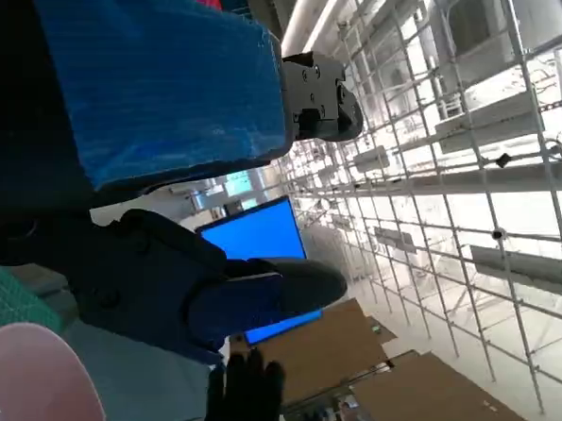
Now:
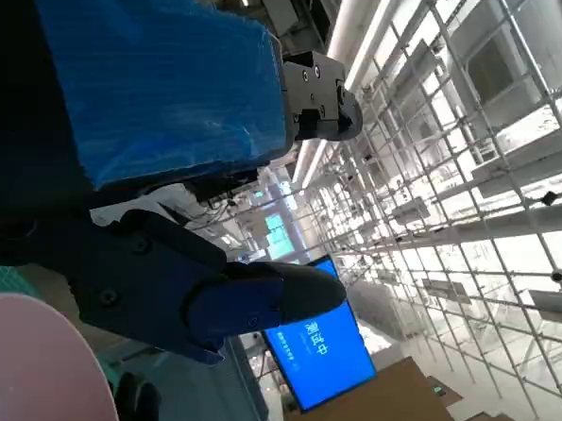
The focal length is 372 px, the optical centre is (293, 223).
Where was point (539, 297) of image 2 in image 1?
[478, 252]
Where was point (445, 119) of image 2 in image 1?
[417, 68]
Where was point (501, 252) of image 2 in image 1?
[451, 208]
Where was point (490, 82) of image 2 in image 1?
[468, 34]
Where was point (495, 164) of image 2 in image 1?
[458, 121]
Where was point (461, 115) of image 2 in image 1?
[433, 66]
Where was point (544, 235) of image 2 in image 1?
[492, 195]
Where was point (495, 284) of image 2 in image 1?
[441, 237]
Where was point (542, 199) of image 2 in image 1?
[497, 160]
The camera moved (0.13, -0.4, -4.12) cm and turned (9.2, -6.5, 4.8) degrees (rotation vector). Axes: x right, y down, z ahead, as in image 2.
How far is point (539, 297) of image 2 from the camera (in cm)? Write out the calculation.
In image 1: (478, 252)
Lens distortion: small
Corrected for the turn = (478, 252) rotated by (-9.2, 6.5, -4.8) degrees = (544, 298)
Parallax in x = 544 - 539 = 5 px, too small to triangulate
Depth ~ 353.4 cm
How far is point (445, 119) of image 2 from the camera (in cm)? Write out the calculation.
In image 1: (417, 68)
Lens distortion: small
Corrected for the turn = (417, 68) rotated by (-9.2, 6.5, -4.8) degrees = (447, 118)
Parallax in x = 447 - 445 = 2 px, too small to triangulate
Depth ~ 388.6 cm
